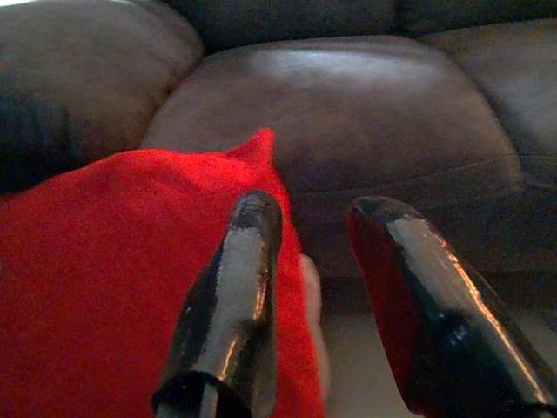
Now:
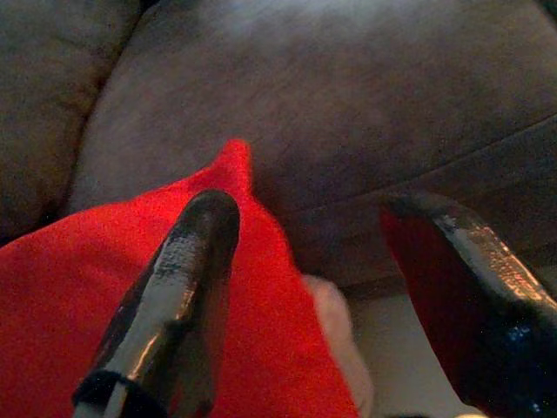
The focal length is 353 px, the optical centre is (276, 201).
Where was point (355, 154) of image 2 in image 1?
[344, 160]
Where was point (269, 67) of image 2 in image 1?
[296, 98]
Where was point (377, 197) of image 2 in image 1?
[354, 193]
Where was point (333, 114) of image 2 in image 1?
[334, 132]
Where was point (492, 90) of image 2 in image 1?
[440, 137]
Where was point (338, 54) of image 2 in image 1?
[344, 98]
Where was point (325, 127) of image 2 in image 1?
[326, 139]
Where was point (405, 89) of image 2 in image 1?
[384, 126]
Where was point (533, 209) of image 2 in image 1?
[462, 226]
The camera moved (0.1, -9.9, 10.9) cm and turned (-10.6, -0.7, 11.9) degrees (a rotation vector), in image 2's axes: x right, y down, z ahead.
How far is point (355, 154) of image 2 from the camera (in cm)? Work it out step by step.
Same point in image 1: (344, 160)
Lens distortion: small
Corrected for the turn = (344, 160) rotated by (10.6, 0.7, -11.9) degrees = (334, 77)
Shift in y = 77 − 154 = -77 px
Pixels from centre = 77 − 201 = -124 px
Depth = (focal length × move down − pixels from centre × move ahead) ÷ shift = (353 × (-9.9) − (-124) × 10.9) ÷ (-77) = (-3494.7 − (-1351.6)) ÷ (-77) = -2143.1 ÷ (-77) = 27.8 cm
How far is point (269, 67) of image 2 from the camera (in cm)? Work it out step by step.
Same point in image 1: (296, 98)
Lens distortion: small
Corrected for the turn = (296, 98) rotated by (10.6, 0.7, -11.9) degrees = (272, 20)
Shift in y = 20 − 67 = -47 px
Pixels from centre = 20 − 201 = -181 px
Depth = (focal length × move down − pixels from centre × move ahead) ÷ shift = (353 × (-9.9) − (-181) × 10.9) ÷ (-47) = (-3494.7 − (-1972.9)) ÷ (-47) = -1521.8 ÷ (-47) = 32.4 cm
